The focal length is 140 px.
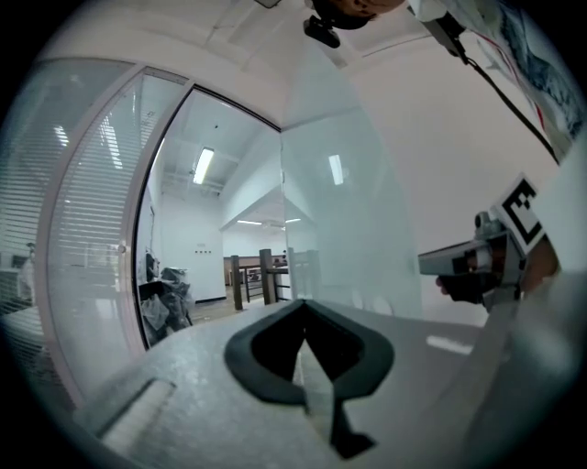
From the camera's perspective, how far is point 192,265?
2978 millimetres

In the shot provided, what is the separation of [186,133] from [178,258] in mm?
2821

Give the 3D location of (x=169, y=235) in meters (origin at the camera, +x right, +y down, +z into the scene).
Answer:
(-3.170, 0.089, 2.693)

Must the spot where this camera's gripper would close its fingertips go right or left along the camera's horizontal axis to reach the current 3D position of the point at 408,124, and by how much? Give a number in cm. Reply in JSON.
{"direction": "right", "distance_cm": 68.8}

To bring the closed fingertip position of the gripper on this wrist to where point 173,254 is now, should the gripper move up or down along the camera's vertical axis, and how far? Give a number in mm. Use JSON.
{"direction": "down", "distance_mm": 486}

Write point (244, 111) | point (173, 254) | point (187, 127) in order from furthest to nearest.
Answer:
point (173, 254)
point (187, 127)
point (244, 111)

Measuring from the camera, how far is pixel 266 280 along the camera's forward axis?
185.4cm

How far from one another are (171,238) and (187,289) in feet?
7.825

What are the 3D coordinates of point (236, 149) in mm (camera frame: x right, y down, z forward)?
(-1316, -1780, 2568)

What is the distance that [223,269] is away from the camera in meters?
3.537

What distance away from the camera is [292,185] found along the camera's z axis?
1.106 m

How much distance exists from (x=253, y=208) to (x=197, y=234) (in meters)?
2.022

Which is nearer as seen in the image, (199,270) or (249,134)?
(249,134)

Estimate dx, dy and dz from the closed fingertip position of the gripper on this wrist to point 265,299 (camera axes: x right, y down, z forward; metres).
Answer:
(-0.465, 0.906, 1.727)

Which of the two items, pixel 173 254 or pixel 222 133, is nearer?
pixel 222 133

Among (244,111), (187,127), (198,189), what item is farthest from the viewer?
(198,189)

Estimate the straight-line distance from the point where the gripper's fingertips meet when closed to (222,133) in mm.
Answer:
3143

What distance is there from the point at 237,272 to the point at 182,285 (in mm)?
1579

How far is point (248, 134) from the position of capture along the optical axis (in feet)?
7.440

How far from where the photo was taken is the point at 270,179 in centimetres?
200.9

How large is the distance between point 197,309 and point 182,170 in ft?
10.947

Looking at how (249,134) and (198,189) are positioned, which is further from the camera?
(198,189)

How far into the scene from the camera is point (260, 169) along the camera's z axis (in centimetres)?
224.3

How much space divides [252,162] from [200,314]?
3.228 m

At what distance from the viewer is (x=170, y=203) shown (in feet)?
9.170

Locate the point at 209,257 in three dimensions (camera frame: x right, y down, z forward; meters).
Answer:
(-2.376, 0.694, 3.338)

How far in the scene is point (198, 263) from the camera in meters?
3.104
